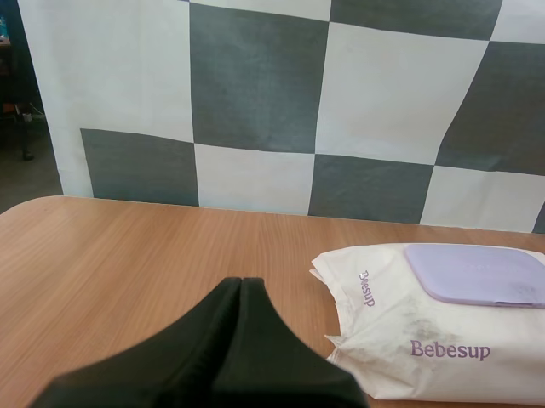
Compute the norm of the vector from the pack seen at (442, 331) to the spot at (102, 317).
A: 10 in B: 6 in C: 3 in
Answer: A: 10 in
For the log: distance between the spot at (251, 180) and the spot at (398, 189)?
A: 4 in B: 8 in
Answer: B: 8 in
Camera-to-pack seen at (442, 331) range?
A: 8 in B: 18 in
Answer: A: 8 in
